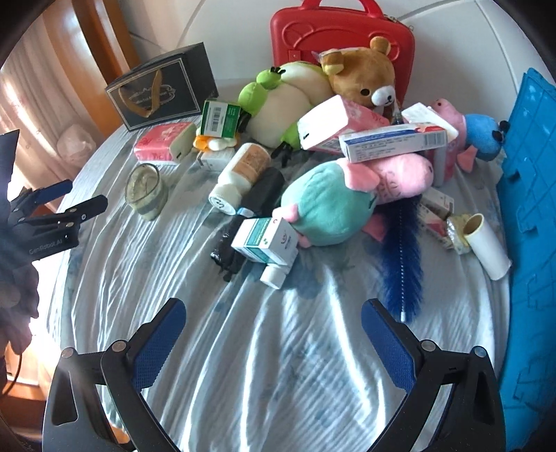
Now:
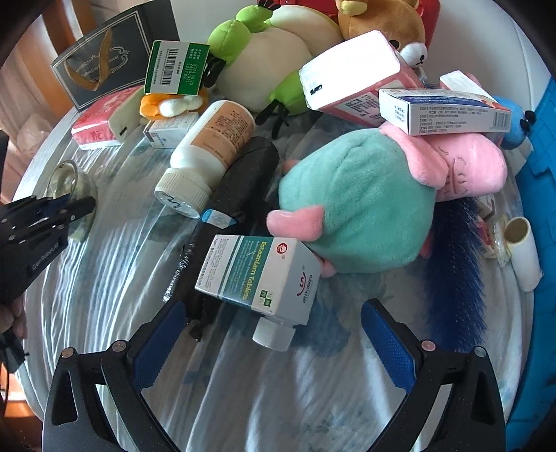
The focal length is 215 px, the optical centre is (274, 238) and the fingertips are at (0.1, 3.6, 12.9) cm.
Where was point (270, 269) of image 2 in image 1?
[268, 230]
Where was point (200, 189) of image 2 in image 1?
[236, 196]
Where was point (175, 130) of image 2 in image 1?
[219, 159]
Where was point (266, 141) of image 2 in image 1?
[276, 170]
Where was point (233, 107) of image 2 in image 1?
[256, 148]
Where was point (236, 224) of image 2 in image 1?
[256, 216]
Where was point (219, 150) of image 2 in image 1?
[247, 175]
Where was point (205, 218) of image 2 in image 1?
[239, 212]
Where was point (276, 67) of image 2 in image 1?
[284, 117]
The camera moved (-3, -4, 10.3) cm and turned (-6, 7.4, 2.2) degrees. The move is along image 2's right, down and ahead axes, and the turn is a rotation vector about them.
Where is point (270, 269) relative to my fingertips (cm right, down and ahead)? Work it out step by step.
Same point in image 1: (268, 230)
Lens distortion: small
Without the rotation = (268, 230) rotated by (6, -7.4, -2.2) degrees = (239, 208)
Shift in y = 208 − 269 = -61 px
Pixels from centre = 208 − 238 = -30 px
Depth = (focal length × move down − pixels from centre × move ahead) / shift = (215 × (-4) − (-30) × 10.3) / (-61) = (-860 − (-309)) / (-61) = -551 / (-61) = 9.0 cm
Right of the camera = (x − centre x) × depth / focal length = (270 − 274) × 9.0 / 215 = -0.2 cm
Down from the camera = (y − centre y) × depth / focal length = (269 − 238) × 9.0 / 215 = 1.3 cm
Offset = (right, down, depth) − fingertips = (-0.2, 1.3, 9.0) − (0.1, 3.6, 12.9) = (-0.3, -2.3, -3.9) cm
Between the fingers? no
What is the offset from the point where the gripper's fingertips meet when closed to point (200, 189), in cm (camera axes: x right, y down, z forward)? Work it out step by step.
Same point in image 1: (236, 196)
Lens distortion: too large to triangulate
Estimated depth ≈ 14.3 cm
Right of the camera ≈ -5.2 cm
Down from the camera ≈ -3.4 cm
Offset = (right, down, depth) − fingertips = (-5.2, -3.4, 14.3) − (0.1, 3.6, 12.9) = (-5.3, -7.0, 1.4) cm
Between the fingers? no
